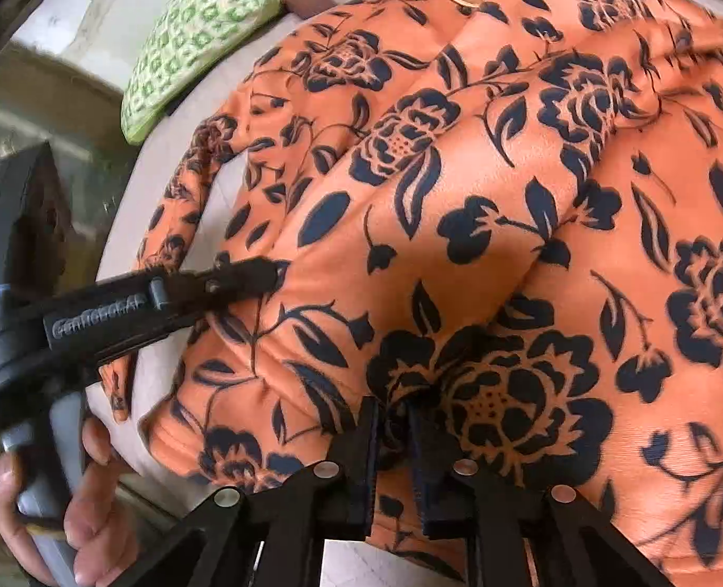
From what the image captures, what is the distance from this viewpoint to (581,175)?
91 millimetres

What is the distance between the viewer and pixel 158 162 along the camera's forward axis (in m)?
0.472

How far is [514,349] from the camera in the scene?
10.3 cm

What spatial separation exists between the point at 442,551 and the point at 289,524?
79 millimetres

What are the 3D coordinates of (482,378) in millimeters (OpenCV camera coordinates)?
(43, 30, 105)

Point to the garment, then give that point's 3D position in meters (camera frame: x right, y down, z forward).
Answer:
(537, 228), at (0.060, -0.024, 0.098)

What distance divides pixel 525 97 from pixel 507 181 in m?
0.042

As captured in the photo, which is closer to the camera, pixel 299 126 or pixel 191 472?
pixel 191 472

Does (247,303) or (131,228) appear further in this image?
(131,228)

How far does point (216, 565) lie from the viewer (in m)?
0.041

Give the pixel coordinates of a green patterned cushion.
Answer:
(196, 34)

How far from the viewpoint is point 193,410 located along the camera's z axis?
0.131m

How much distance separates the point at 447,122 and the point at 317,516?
0.171 m

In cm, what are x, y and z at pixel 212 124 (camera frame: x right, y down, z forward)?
(-15.7, -17.9, 27.7)

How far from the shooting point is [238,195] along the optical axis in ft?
0.758

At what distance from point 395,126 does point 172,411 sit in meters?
0.185

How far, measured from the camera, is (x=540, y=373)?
0.095 meters

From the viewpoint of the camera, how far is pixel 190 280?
0.424 ft
